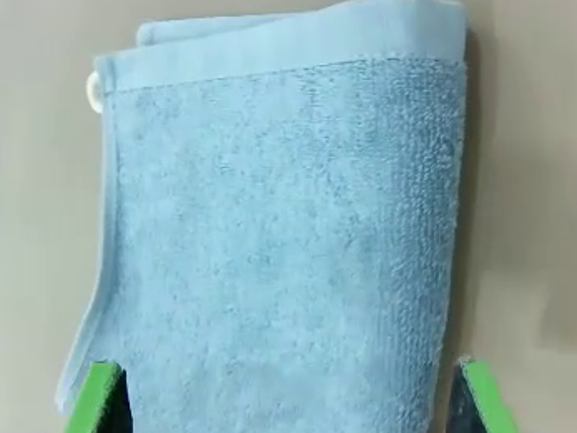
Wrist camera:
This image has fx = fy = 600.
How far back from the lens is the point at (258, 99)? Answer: 21.1 cm.
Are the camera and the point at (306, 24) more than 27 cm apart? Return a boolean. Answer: False
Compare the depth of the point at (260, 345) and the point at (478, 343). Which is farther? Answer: The point at (260, 345).
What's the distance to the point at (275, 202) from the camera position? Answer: 20.9 cm.
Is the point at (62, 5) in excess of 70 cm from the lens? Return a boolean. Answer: False
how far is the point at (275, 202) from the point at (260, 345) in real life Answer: 5.3 cm.
